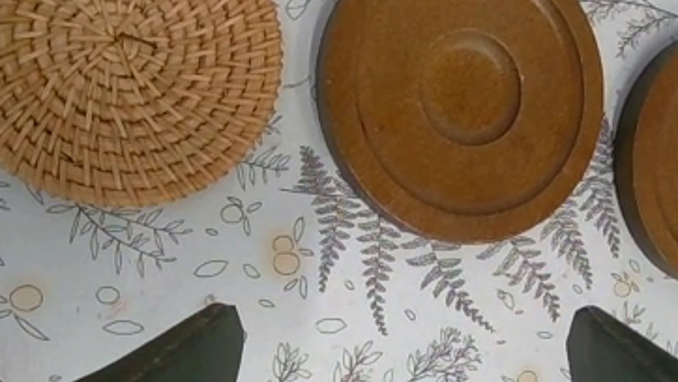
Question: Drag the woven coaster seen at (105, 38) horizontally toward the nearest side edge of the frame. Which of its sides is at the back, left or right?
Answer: right

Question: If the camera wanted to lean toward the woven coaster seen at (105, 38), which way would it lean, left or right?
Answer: left

